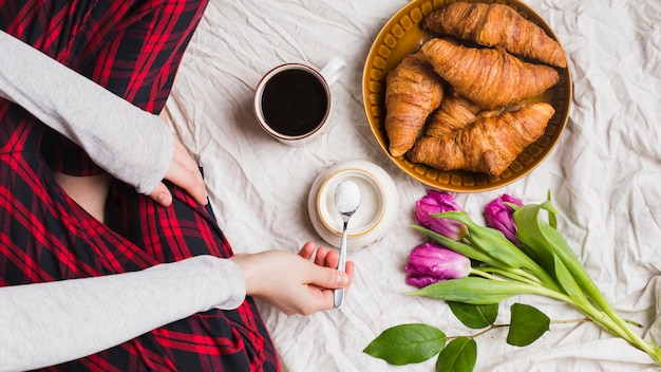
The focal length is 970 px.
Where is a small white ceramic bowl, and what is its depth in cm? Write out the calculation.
Position in the image: (367, 209)
Endpoints: (309, 217), (396, 192)
Apparent size = √((396 − 309)² + (217 − 192)²) = 91 px
True size ≈ 9.1 cm
Depth = focal length × true size ÷ apparent size = 970 × 9.1 ÷ 91 = 97.0 cm
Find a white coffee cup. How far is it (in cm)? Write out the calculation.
Position in the image: (296, 100)
Endpoints: (265, 130), (341, 58)
Apparent size = √((341 − 265)² + (130 − 58)²) = 105 px
True size ≈ 10.5 cm
Depth = focal length × true size ÷ apparent size = 970 × 10.5 ÷ 105 = 97.0 cm
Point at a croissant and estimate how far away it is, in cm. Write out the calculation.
Position in the image: (485, 142)
Endpoints: (411, 161), (552, 115)
Apparent size = √((552 − 411)² + (161 − 115)²) = 148 px
True size ≈ 14.5 cm
Depth = focal length × true size ÷ apparent size = 970 × 14.5 ÷ 148 = 95.0 cm
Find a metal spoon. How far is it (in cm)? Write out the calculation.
Position in the image: (346, 212)
Endpoints: (338, 308), (348, 180)
Apparent size = √((348 − 338)² + (308 − 180)²) = 128 px
True size ≈ 12.7 cm
Depth = focal length × true size ÷ apparent size = 970 × 12.7 ÷ 128 = 96.2 cm
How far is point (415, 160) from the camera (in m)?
0.969
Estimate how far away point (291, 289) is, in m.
0.931
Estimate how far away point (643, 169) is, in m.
0.975
